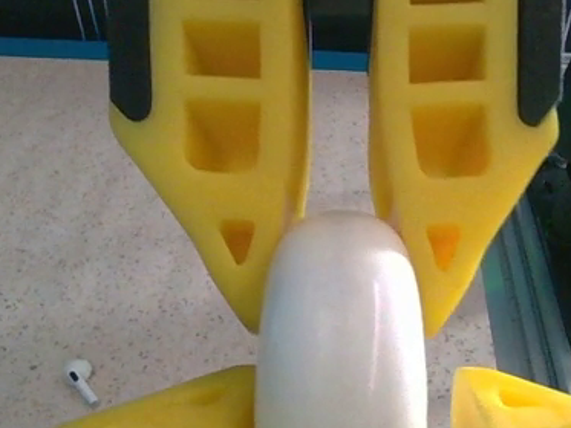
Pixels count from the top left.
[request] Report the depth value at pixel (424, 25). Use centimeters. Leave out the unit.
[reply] 7.8
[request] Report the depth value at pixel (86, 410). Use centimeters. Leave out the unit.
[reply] 36.9
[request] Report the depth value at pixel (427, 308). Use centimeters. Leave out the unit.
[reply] 8.2
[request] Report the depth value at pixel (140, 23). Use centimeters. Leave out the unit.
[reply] 8.2
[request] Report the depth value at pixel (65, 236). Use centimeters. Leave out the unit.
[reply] 47.9
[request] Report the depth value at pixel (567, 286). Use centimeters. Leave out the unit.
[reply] 40.4
